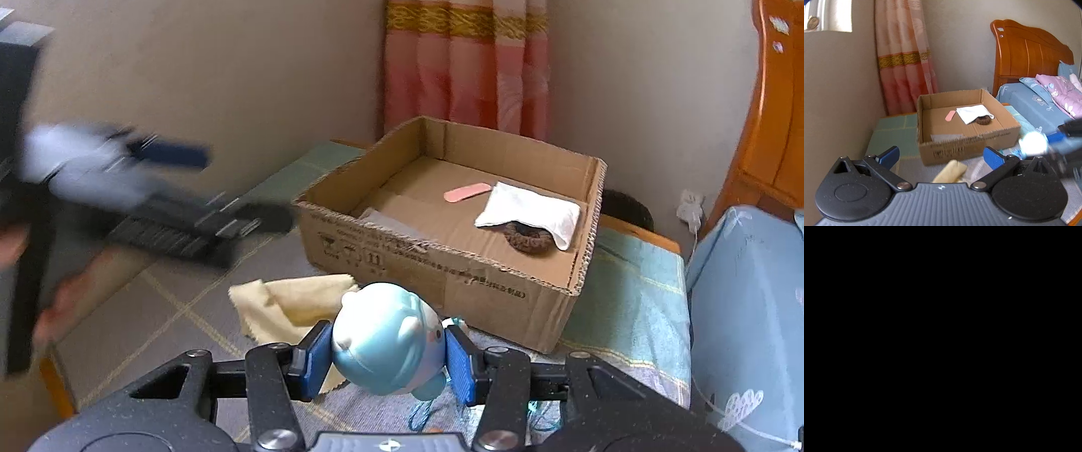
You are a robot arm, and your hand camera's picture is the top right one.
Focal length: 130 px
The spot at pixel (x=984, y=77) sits 118.6cm from the camera.
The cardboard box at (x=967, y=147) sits 27.6cm from the camera.
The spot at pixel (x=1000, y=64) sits 97.3cm from the camera.
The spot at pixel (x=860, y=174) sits 6.0cm from the camera.
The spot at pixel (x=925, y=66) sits 69.5cm from the camera.
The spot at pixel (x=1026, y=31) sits 88.5cm from the camera.
